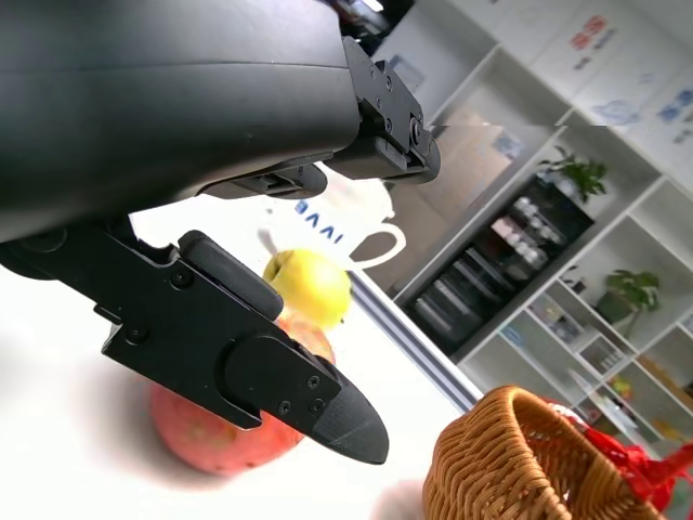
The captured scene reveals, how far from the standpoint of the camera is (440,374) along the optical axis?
1.702ft

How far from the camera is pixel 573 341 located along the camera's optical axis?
3207 mm

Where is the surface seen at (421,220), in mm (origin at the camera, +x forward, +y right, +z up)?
(3307, 531, 306)

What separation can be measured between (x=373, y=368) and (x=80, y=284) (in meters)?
0.36

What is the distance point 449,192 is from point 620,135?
1.17m

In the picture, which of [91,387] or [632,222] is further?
[632,222]

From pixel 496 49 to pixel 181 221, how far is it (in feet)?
10.65

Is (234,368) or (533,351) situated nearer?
(234,368)

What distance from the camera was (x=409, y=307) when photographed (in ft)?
11.22

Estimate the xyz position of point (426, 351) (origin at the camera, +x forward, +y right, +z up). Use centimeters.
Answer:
(53.9, 9.2, -11.5)

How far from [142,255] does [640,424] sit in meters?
3.99

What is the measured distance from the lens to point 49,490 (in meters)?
0.14

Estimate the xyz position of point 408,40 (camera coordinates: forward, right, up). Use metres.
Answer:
(3.262, 0.429, 1.680)

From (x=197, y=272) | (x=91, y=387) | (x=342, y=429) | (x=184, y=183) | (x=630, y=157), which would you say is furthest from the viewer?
(x=630, y=157)

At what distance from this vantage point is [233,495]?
0.630 ft

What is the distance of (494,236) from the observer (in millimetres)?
3223

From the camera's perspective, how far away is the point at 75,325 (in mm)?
206

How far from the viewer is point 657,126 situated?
2.78m

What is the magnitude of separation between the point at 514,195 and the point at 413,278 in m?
0.98

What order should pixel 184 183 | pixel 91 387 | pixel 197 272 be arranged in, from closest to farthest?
pixel 184 183 → pixel 197 272 → pixel 91 387

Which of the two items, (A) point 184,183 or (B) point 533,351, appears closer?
(A) point 184,183

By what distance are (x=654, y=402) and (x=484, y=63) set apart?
110.46 inches

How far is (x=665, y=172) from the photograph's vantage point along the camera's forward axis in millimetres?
2785
